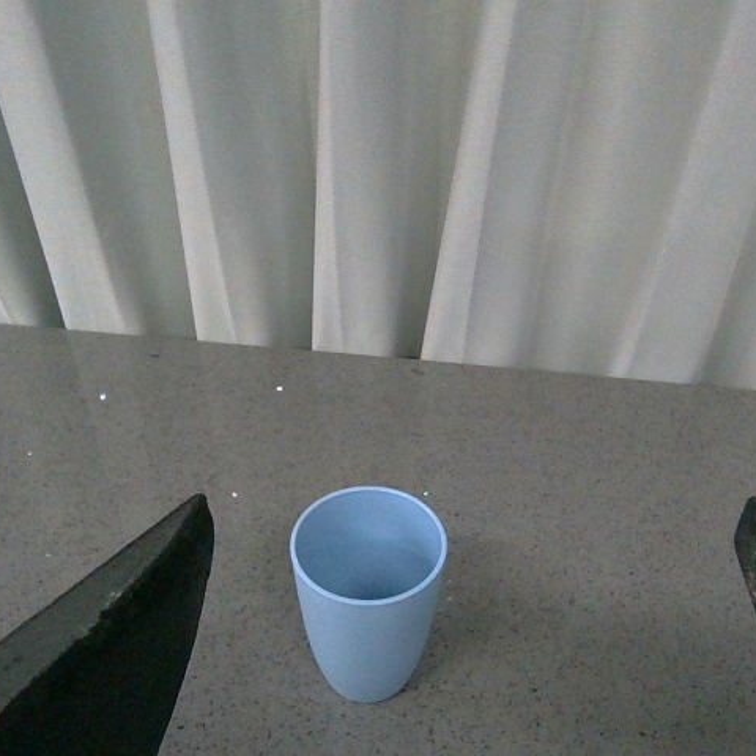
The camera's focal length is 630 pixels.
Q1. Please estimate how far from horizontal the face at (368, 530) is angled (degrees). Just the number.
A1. 86

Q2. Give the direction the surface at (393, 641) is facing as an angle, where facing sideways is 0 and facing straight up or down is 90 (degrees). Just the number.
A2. 7

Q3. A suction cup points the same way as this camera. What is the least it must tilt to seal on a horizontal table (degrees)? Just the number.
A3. 59

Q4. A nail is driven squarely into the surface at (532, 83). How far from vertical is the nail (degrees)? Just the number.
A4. 86

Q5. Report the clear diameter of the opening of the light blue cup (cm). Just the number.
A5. 7

